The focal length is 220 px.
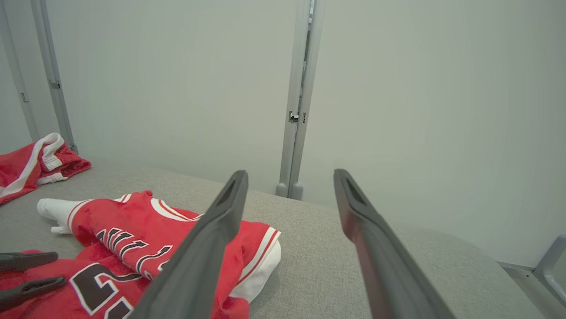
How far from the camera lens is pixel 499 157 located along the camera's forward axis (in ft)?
2.044

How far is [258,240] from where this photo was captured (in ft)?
0.751

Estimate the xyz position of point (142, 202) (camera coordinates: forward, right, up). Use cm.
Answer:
(30.2, -19.8, -6.1)

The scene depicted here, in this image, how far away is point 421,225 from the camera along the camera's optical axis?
0.743m

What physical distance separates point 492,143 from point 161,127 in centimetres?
108.0

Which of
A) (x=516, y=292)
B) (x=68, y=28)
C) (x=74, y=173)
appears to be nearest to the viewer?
(x=516, y=292)

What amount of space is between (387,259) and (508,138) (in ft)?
2.709

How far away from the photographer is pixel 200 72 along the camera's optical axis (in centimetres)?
69.5

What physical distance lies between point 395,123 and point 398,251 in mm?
667

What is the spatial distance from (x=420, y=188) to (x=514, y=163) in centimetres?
27.0

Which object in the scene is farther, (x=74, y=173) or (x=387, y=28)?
(x=387, y=28)

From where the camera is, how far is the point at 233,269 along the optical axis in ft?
0.570

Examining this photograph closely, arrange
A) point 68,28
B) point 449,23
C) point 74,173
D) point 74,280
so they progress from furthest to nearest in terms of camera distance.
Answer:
point 68,28 → point 449,23 → point 74,173 → point 74,280

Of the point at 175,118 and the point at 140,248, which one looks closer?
the point at 140,248

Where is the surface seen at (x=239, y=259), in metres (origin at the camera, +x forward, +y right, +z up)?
(0.181, -0.037, -0.084)

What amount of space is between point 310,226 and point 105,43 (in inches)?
35.93

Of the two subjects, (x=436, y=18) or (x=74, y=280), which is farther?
(x=436, y=18)

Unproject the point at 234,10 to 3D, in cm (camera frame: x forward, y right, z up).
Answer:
(61.2, -13.9, 42.3)

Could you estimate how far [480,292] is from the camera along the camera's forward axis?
11.40 inches

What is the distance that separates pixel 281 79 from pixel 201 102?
0.930 feet

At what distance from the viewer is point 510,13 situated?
1.640 ft

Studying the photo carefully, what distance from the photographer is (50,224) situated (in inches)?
11.74

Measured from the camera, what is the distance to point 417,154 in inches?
26.16
